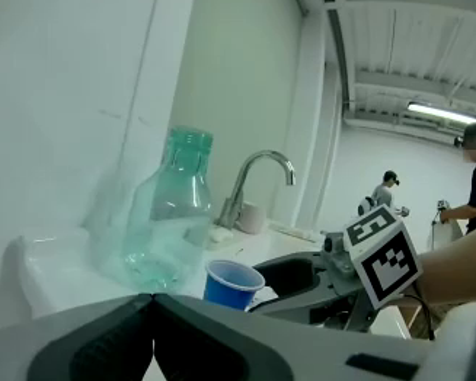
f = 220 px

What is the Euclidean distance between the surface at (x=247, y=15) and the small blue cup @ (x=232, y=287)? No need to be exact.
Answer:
119 cm.
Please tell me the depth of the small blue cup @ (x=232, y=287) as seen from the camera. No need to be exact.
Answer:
24 cm.
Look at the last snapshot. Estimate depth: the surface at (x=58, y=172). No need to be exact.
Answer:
24 cm.
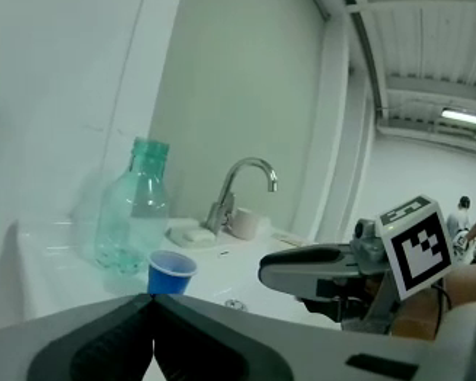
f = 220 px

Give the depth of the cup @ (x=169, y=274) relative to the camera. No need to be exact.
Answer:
27 cm.
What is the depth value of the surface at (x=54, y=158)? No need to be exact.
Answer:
30 cm.
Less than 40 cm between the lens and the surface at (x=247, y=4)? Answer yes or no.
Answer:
No.
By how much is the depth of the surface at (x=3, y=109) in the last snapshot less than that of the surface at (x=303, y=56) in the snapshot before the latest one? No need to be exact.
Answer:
174 cm.
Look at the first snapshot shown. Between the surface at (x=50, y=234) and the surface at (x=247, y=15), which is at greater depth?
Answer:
The surface at (x=247, y=15).
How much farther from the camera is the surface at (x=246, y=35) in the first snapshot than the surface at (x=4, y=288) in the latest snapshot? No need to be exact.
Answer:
71 cm.
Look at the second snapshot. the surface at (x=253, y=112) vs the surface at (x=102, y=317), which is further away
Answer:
The surface at (x=253, y=112).
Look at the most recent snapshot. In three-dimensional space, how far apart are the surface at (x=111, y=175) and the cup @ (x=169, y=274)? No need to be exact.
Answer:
27 cm.
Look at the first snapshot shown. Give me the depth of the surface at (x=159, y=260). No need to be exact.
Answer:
29 cm.
